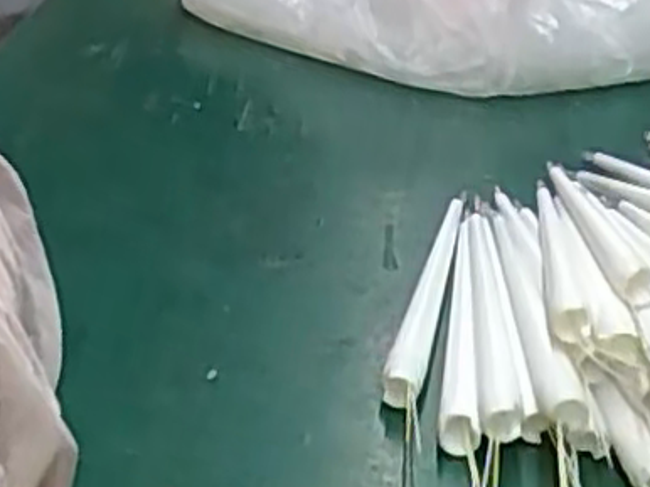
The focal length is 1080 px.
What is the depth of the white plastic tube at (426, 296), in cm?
34.4
